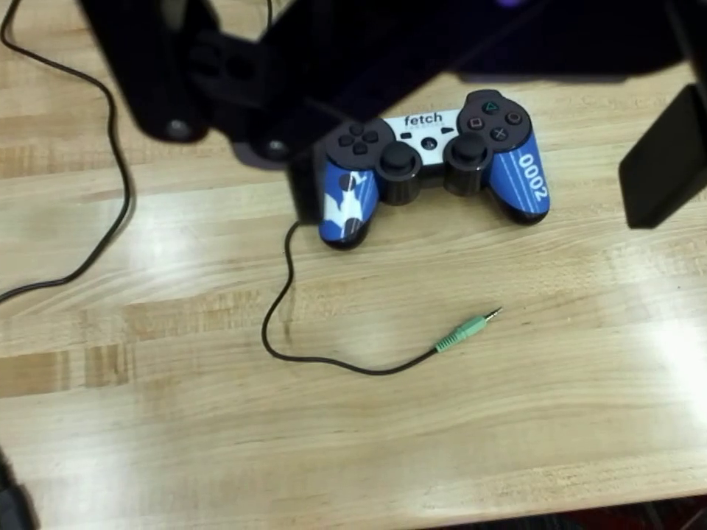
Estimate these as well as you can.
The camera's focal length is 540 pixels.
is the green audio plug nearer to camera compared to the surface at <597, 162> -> Yep.
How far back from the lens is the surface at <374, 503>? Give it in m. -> 0.261 meters.
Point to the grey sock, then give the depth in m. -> No grey sock in view.
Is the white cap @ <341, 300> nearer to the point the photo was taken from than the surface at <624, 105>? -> Not in view.
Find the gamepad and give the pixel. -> <426, 135>
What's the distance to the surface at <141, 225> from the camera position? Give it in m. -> 0.316 meters.
